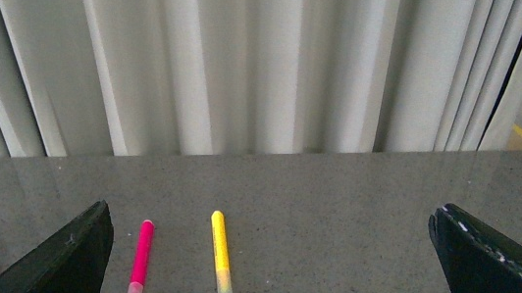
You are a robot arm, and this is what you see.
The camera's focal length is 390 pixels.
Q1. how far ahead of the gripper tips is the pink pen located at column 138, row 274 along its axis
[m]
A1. 0.214

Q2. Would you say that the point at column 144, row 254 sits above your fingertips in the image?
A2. no

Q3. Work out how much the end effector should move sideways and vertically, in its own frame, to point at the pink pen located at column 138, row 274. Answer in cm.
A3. left by 11.4 / down by 28.7

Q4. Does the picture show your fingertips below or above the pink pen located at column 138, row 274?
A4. above

